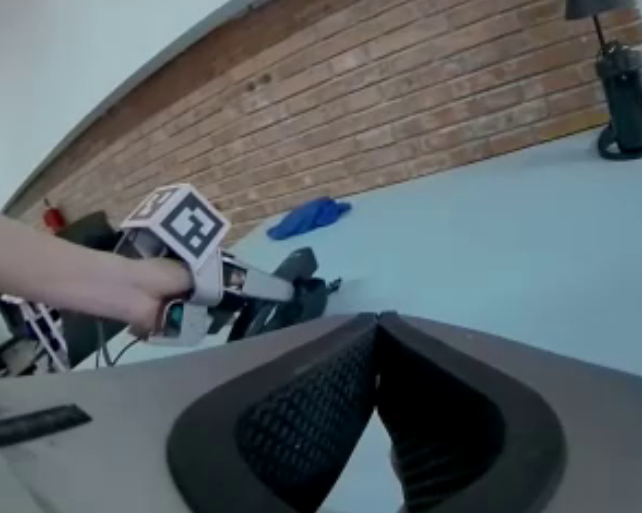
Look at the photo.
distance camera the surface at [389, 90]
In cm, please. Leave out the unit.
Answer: 78.3
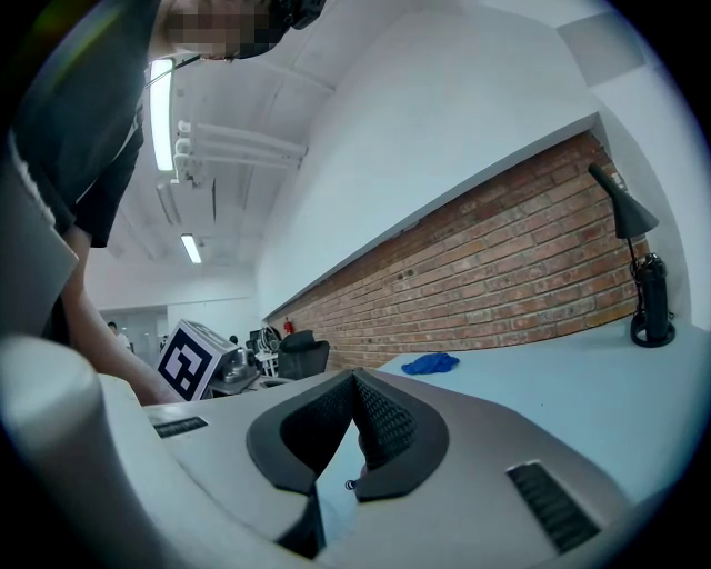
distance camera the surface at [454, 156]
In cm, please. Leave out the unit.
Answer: 50.6
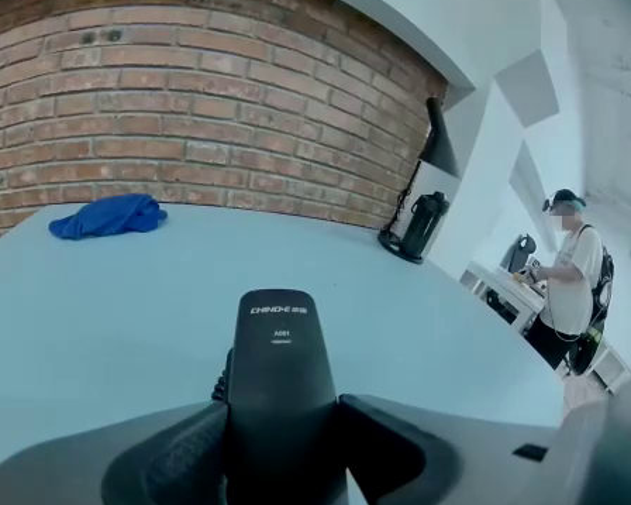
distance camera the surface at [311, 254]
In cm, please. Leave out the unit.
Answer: 44.9
